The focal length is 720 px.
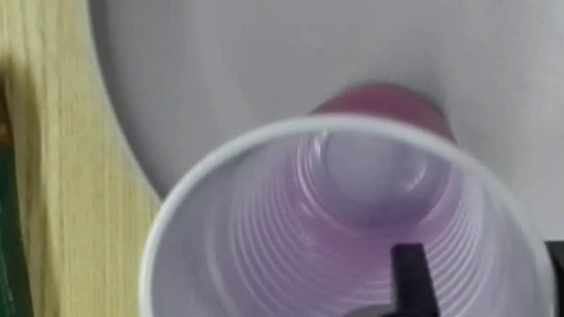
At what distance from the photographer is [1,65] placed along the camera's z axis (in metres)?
0.285

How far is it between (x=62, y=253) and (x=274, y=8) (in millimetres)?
131

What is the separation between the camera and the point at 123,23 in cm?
26.8

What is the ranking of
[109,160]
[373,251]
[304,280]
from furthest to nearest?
[109,160], [373,251], [304,280]

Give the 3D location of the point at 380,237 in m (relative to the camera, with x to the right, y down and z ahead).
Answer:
(0.036, 0.029, 0.259)

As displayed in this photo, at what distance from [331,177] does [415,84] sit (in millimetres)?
45

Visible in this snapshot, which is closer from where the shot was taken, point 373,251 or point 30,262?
point 373,251

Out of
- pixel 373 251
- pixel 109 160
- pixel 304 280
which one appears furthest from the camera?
pixel 109 160

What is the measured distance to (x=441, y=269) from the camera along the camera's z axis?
0.723 feet

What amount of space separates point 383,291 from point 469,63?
0.088 m

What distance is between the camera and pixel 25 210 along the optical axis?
298 millimetres

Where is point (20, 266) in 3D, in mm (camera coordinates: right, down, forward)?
(-104, 44, 297)

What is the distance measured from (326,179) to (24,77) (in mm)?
120

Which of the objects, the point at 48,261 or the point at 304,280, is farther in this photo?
the point at 48,261

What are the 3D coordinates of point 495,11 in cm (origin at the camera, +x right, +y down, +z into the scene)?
(7.4, -5.1, 25.0)

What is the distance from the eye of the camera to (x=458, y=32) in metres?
0.254

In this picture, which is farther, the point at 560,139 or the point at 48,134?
the point at 48,134

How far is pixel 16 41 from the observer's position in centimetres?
28.2

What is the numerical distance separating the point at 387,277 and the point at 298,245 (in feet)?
0.104

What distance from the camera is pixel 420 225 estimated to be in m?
0.255

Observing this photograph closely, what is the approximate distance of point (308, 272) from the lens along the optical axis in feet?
0.759

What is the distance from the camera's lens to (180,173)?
27.5cm
